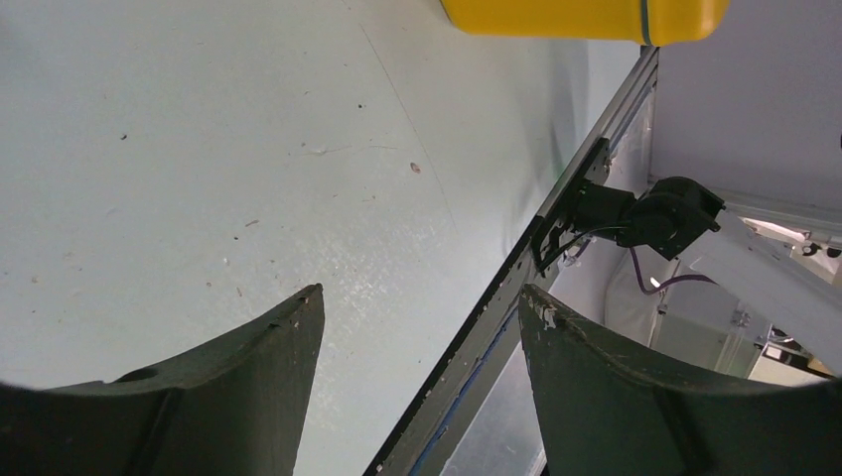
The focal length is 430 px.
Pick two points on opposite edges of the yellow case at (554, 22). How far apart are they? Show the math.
Real size ≈ 15.1 cm
Opposite edges: (453, 22), (719, 22)
Apparent size = 719 − 453 = 266 px
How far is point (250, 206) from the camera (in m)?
0.21
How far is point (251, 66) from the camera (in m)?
0.20
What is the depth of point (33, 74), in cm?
14.1
